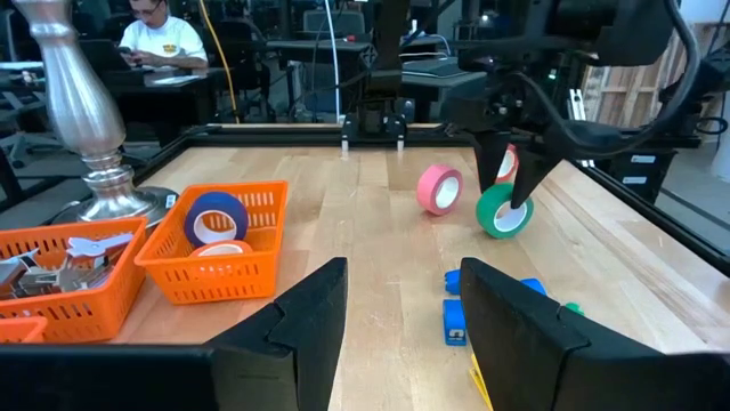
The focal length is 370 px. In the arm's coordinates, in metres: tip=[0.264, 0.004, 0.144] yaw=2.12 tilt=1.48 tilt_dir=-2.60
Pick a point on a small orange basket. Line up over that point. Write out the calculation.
Small orange basket: pixel (21, 330)
Spot straight below the gripper: below the image
Error right in the image ~ -0.236 m
Error up in the image ~ 0.093 m
Image right, in the arm's axes = (cos(yaw), sin(yaw)) = (cos(2.12), sin(2.12)) = (-0.522, 0.853)
Image up, in the arm's axes = (-sin(yaw), cos(yaw)) = (-0.853, -0.522)
Move = error right * image right + error up * image up = -0.236 * (-0.522, 0.853) + 0.093 * (-0.853, -0.522) = (0.044, -0.250) m
Target = tip + move = (0.264, 0.004) + (0.044, -0.250) = (0.308, -0.246) m
Distance to move = sqrt(0.044**2 + (-0.250)**2) = 0.254 m
Lined up before moving (within 0.02 m)? 0.254 >= 0.02, so no
